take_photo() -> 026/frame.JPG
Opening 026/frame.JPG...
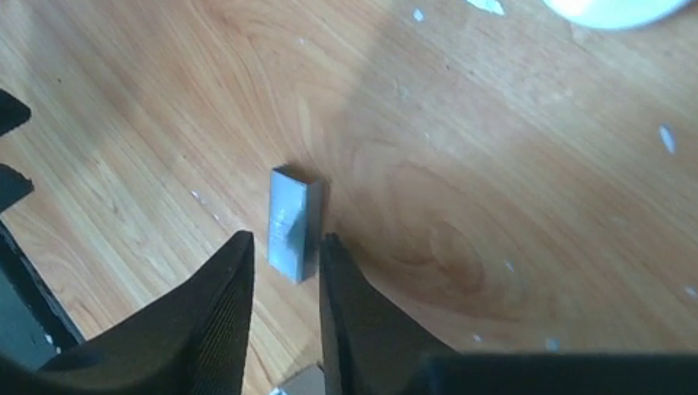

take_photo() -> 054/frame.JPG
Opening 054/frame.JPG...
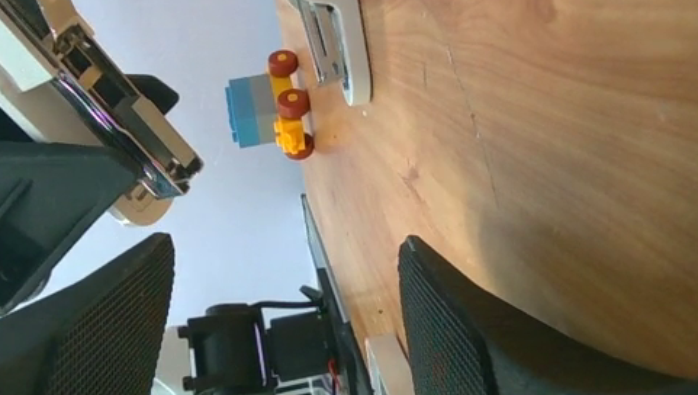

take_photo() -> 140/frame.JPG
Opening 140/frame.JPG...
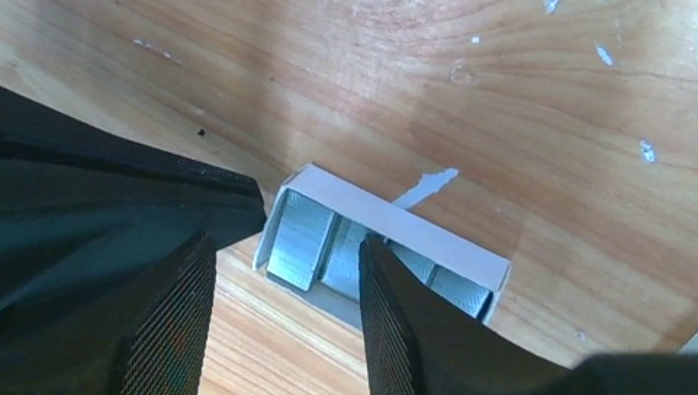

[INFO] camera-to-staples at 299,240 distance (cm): 15.5
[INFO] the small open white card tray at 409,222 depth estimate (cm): 15.1
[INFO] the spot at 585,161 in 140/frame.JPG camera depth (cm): 13.2
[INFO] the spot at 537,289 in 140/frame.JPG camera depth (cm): 14.9
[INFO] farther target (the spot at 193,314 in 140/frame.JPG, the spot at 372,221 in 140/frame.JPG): spot at 372,221 in 140/frame.JPG
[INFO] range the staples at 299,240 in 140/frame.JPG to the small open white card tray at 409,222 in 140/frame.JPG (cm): 2.7
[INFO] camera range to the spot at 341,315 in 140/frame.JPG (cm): 16.1
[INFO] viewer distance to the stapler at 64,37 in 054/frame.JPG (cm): 16.9
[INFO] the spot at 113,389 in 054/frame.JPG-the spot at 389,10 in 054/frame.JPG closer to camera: spot at 113,389 in 054/frame.JPG
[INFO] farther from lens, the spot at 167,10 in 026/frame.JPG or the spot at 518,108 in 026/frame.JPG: spot at 167,10 in 026/frame.JPG
